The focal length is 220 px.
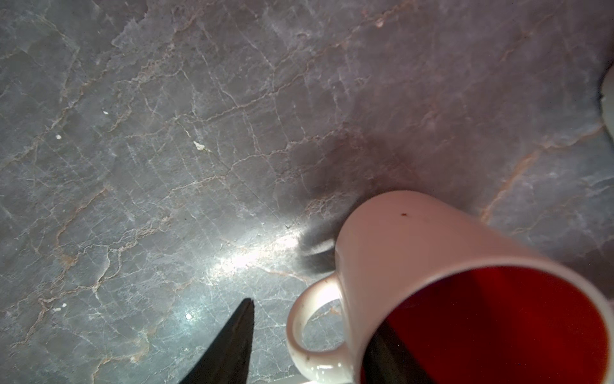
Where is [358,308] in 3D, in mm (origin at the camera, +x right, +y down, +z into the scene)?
(20, 41, 78)

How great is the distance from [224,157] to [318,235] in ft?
0.265

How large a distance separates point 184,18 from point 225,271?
0.155m

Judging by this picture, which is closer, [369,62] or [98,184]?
[369,62]

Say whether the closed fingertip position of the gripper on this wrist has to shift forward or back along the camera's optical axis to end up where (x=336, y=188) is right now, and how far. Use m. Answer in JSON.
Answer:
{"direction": "forward", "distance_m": 0.049}

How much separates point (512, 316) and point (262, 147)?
150mm

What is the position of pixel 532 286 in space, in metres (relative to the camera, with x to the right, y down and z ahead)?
(0.103, 0.042, 0.097)

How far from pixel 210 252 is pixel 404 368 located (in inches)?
5.38

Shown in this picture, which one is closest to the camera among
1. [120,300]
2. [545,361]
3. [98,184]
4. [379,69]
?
[545,361]

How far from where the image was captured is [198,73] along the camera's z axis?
0.431 ft

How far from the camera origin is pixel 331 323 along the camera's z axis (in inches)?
6.55

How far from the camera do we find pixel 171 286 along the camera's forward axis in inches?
6.51

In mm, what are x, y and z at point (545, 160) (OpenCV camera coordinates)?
(151, -15, 134)

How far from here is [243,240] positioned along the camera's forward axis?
154 millimetres

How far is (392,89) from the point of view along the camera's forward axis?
12.9 centimetres

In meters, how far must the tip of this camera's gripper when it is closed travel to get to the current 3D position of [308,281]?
0.067

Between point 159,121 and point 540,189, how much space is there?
0.813 feet

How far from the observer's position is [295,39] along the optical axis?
12.5 centimetres

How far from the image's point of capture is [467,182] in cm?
13.9

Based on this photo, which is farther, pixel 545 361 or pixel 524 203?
pixel 524 203

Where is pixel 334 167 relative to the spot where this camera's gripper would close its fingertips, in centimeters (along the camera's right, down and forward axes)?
(2.1, -6.2, 4.6)

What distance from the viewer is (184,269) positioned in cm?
16.2

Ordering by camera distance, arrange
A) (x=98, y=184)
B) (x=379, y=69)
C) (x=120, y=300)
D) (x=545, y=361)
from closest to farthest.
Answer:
(x=545, y=361) → (x=379, y=69) → (x=98, y=184) → (x=120, y=300)

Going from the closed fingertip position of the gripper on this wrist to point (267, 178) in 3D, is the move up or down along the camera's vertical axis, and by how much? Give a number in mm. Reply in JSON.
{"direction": "up", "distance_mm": 55}

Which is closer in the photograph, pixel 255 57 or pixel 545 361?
pixel 545 361

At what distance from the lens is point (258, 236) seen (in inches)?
6.03

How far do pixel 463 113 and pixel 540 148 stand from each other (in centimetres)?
5.3
